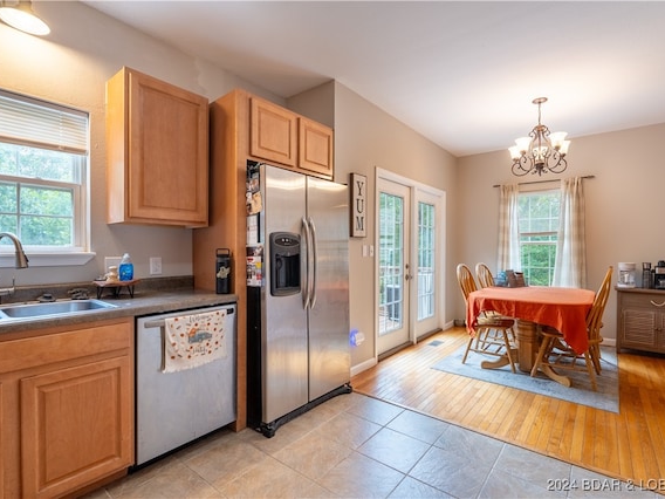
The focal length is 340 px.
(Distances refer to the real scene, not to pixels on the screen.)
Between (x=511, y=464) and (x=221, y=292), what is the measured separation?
78.9 inches

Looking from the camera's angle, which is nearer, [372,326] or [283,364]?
[283,364]

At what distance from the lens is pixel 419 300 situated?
448 cm

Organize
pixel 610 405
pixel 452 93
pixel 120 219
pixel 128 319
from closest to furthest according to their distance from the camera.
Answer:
pixel 128 319 < pixel 120 219 < pixel 610 405 < pixel 452 93

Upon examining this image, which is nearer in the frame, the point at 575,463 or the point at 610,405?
the point at 575,463

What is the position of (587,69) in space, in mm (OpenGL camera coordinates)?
(2113, 1491, -2741)

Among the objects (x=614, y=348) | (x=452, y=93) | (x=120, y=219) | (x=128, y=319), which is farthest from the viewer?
(x=614, y=348)

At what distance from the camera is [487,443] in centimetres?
208

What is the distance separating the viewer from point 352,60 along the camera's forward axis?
2.68 meters

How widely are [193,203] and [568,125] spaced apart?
432cm

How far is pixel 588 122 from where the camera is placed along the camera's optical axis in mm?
3876

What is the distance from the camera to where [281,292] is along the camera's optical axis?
90.2 inches

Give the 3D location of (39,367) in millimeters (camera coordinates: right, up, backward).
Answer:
(-1262, -507, -1473)

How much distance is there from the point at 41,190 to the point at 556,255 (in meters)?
5.33

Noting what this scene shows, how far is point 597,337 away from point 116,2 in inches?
176

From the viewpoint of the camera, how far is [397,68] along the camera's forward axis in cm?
279

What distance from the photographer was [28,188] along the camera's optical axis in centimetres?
199

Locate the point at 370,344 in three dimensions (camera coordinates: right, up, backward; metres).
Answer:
(0.39, -0.98, -3.43)

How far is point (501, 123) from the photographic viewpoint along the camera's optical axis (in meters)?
3.94

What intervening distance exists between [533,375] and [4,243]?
4057 millimetres

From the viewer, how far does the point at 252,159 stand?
7.70 feet

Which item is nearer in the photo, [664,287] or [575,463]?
[575,463]

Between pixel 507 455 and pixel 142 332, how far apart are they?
219 centimetres
